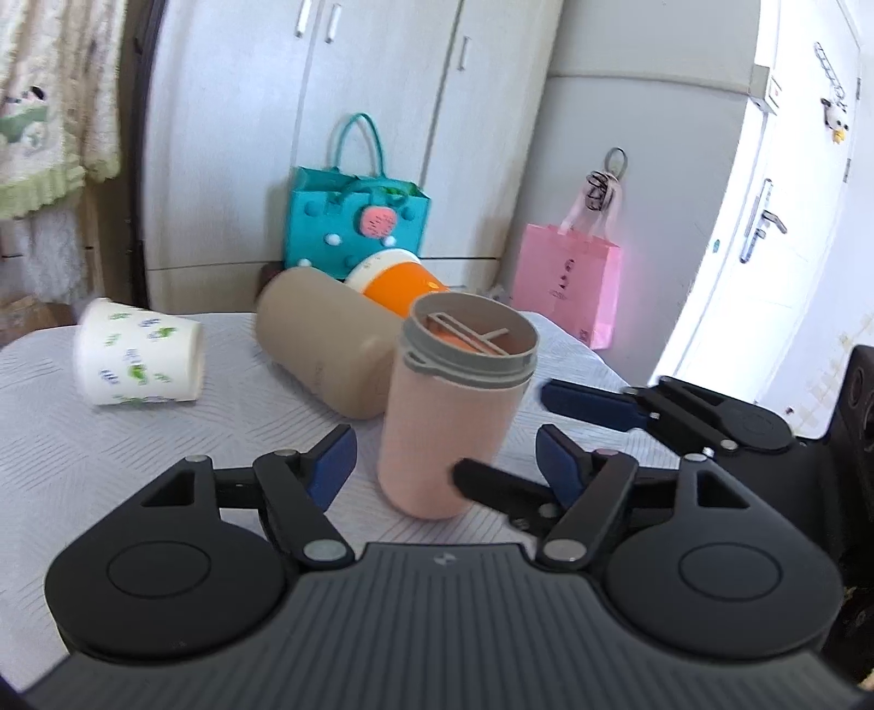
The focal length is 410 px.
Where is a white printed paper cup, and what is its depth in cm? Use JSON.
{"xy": [131, 353], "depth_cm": 18.9}
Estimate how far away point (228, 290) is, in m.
0.89
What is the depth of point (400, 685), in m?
0.03
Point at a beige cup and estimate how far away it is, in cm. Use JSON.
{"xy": [335, 338], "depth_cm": 23.9}
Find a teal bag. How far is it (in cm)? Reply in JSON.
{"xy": [341, 218], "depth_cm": 75.4}
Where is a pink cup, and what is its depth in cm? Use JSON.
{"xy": [465, 358], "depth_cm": 15.4}
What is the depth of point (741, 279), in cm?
79.0
